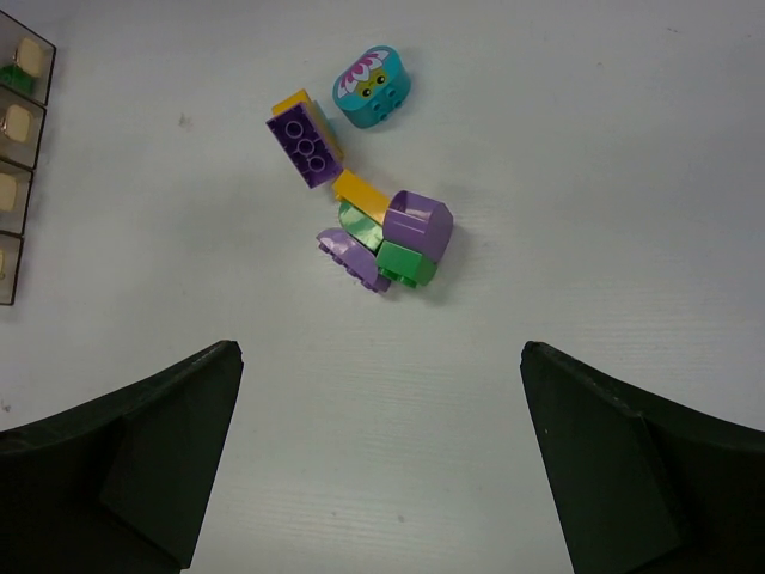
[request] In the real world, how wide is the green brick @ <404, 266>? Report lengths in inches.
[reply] 0.9 inches
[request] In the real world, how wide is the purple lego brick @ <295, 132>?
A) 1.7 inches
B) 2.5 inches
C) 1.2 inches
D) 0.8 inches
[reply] C)
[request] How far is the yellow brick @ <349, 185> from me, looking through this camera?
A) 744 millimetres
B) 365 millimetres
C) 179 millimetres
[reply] B)
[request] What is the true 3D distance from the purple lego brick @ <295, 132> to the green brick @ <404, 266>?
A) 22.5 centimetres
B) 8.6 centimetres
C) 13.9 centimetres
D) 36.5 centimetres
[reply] C)
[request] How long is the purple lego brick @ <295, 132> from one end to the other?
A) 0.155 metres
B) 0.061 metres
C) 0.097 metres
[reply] B)
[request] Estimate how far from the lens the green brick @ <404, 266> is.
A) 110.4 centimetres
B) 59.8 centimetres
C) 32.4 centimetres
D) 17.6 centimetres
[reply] C)
